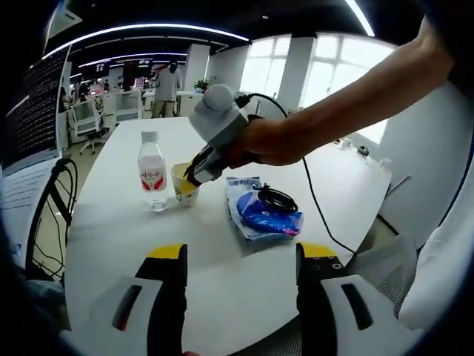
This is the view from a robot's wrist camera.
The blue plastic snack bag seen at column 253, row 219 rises 36 mm from the table.
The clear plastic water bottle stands 169 mm high.
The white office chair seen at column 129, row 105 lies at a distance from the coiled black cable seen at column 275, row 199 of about 2667 mm.
